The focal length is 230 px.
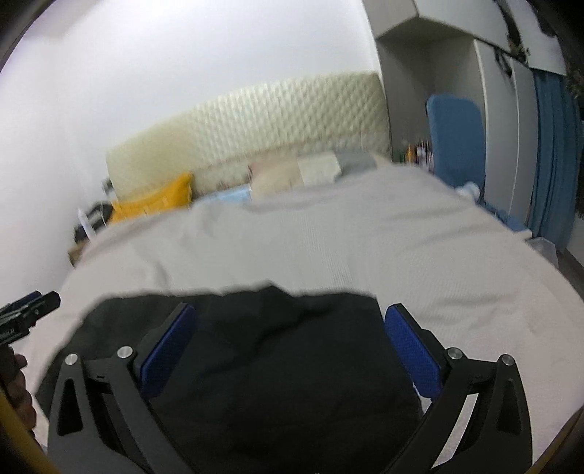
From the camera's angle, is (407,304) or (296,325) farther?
(407,304)

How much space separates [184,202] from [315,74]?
98.7 centimetres

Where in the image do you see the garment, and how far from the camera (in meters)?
(284, 364), 0.170 meters

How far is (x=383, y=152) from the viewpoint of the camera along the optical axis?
1128mm

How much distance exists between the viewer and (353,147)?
1.104 metres

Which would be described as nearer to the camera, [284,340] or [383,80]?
[284,340]

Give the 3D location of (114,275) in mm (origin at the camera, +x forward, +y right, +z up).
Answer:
(601, -630, -128)

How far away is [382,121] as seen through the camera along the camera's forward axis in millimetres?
1043

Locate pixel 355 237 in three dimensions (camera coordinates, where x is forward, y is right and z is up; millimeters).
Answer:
(527, 154, 5)

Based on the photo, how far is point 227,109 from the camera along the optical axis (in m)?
0.997

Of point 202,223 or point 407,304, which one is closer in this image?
point 407,304

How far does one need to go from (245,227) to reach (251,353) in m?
0.538

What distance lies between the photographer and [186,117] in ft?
3.246

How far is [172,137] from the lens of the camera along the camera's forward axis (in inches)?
40.47

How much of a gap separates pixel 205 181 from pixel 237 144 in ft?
0.902

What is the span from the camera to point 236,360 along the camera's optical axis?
6.75 inches

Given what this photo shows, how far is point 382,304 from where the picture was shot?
0.341 meters

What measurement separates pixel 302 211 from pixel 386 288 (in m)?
0.389
